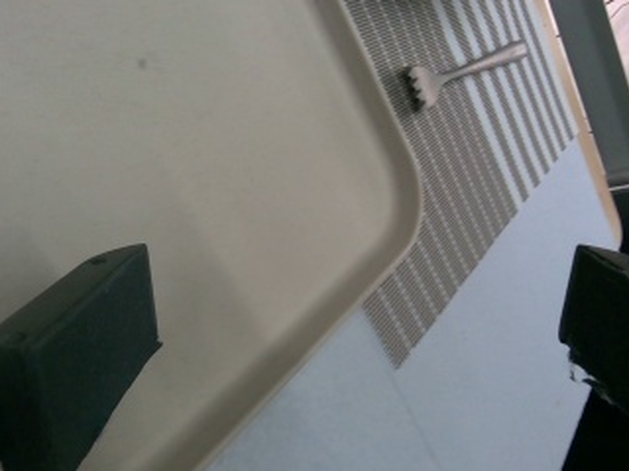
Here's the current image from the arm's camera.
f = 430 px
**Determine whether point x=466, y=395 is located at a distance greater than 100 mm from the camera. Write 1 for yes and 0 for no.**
1

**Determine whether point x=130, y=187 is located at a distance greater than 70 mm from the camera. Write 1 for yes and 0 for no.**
1

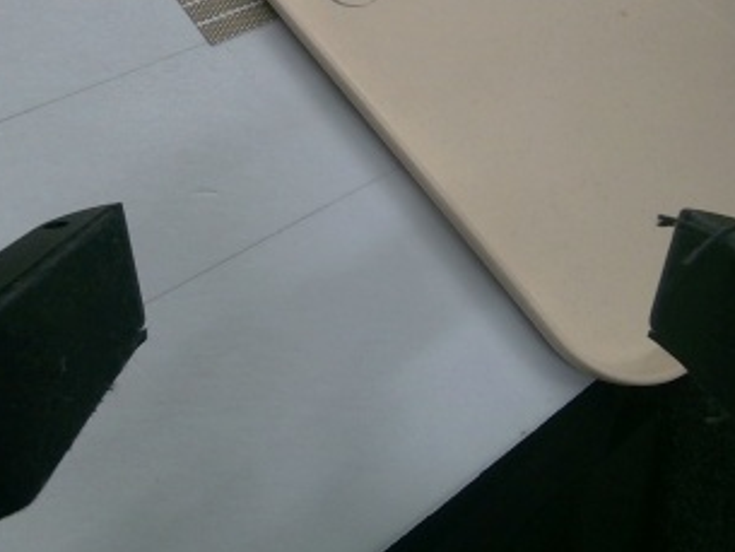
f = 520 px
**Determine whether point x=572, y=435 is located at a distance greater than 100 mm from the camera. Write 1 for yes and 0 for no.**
1

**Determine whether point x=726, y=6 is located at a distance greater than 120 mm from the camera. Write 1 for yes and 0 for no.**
1

